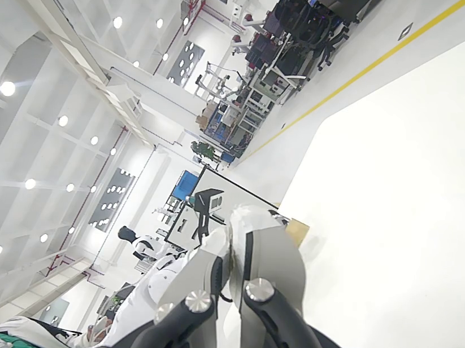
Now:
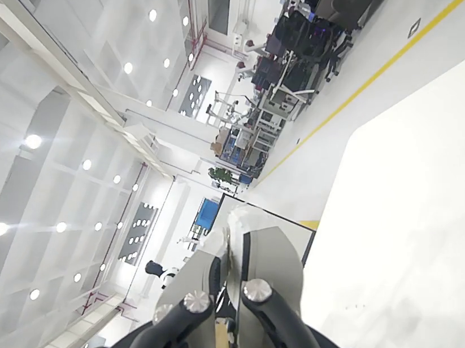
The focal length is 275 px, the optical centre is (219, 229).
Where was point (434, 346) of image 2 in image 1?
[340, 275]
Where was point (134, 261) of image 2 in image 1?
[105, 228]
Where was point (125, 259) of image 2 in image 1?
[96, 224]
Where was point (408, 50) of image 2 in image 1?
[396, 51]
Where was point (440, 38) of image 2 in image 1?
[425, 45]
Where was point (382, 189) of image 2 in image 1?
[332, 169]
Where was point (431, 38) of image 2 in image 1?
[417, 43]
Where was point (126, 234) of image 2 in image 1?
[99, 199]
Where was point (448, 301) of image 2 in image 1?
[355, 246]
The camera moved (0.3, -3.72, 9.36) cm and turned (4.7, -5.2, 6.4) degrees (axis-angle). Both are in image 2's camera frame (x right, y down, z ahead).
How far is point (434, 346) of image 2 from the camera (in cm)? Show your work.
In image 1: (340, 275)
Lens distortion: small
With the camera's turn undone = (340, 275) rotated by (-4.7, 5.2, -6.4) degrees = (379, 285)
Shift in y = 285 − 346 = -61 px
Pixels from centre = 285 − 229 = 56 px
Depth = (focal length × move down − pixels from centre × move ahead) / shift = (275 × (-3.72) − 56 × 9.36) / (-61) = (-1023 − 524.16) / (-61) = -1547.16 / (-61) = 25.4 cm
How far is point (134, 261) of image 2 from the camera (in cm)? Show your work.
In image 1: (105, 228)
Lens distortion: small
With the camera's turn undone = (105, 228) rotated by (-4.7, 5.2, -6.4) degrees = (135, 261)
Shift in x = 135 − 134 = 1 px, too small to triangulate
Estimated depth ≈ 641.1 cm
